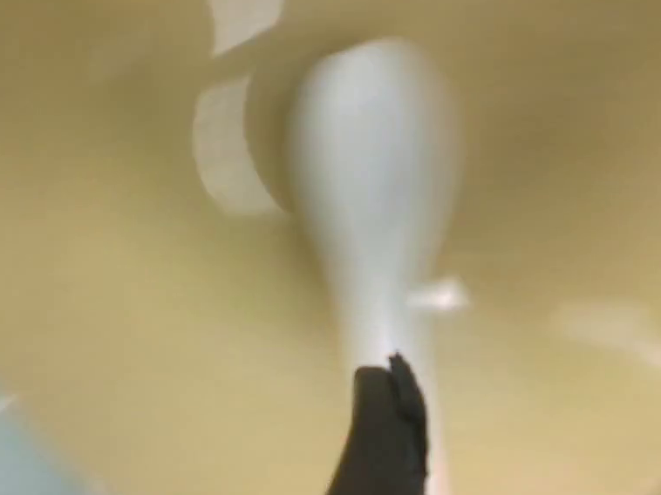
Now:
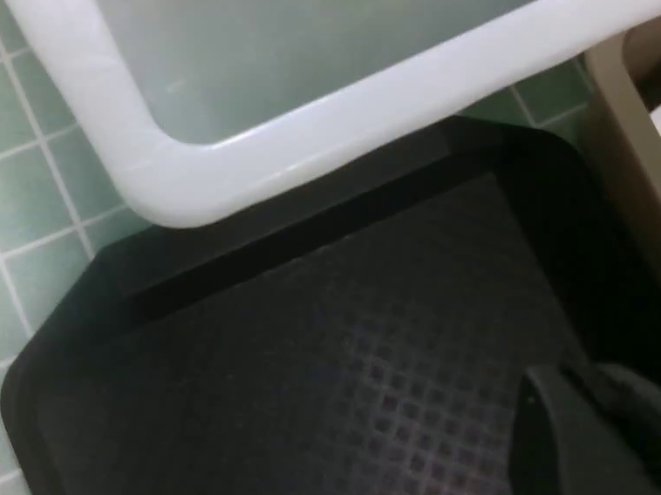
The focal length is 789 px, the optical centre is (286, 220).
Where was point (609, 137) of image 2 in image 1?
out of view
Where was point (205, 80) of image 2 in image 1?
out of view
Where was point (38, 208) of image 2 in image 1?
out of view
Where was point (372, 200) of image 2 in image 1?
out of view
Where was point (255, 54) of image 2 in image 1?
out of view
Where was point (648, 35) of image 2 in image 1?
out of view
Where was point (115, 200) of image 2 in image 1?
out of view
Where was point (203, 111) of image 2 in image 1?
out of view
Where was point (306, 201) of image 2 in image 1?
out of view
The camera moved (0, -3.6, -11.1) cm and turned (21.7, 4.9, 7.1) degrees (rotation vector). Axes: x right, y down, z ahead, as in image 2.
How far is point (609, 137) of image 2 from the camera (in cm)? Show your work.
Same point in image 1: out of view, so can't triangulate
Depth by eye ≈ 34.6 cm
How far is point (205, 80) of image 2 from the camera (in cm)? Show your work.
Same point in image 1: out of view, so can't triangulate
Depth by eye ≈ 40.5 cm
